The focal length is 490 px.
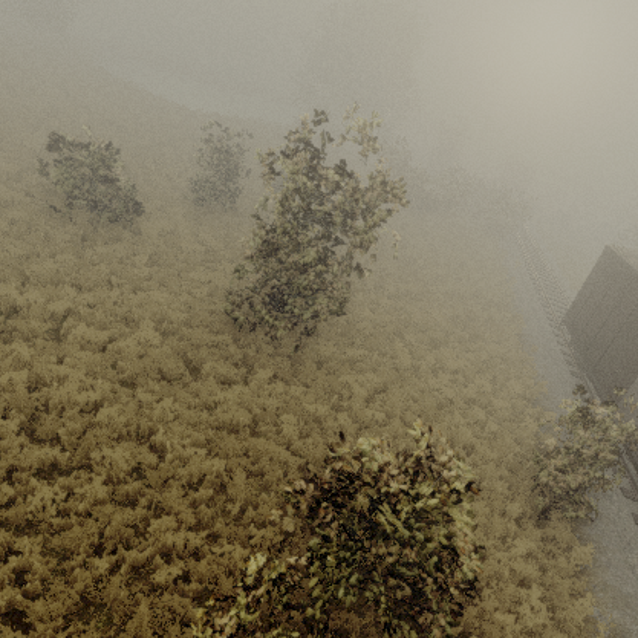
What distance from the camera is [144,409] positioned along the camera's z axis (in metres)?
10.8

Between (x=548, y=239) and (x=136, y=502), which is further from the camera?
(x=548, y=239)

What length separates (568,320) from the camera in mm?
20380

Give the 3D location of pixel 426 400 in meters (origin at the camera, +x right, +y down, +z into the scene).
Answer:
(3.36, 2.53, 14.67)

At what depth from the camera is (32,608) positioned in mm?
6876

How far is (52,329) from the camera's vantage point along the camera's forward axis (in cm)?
1345

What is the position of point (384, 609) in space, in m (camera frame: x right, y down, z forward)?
(0.90, 3.96, 6.21)

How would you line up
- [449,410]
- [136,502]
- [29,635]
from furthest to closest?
1. [449,410]
2. [136,502]
3. [29,635]

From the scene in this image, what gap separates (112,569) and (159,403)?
3.75 m

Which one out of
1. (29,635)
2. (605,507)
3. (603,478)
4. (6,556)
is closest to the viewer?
(29,635)

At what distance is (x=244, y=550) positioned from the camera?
27.8 feet

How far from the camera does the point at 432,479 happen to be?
664cm

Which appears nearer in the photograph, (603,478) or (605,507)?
(603,478)

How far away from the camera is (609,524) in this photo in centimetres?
1132

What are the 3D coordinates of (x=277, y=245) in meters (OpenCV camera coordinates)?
(-0.98, -1.84, 13.26)

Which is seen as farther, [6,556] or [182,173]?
[182,173]

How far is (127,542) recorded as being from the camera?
8.53 m

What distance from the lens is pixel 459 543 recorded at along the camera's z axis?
6782 mm

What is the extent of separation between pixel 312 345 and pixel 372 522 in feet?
30.3
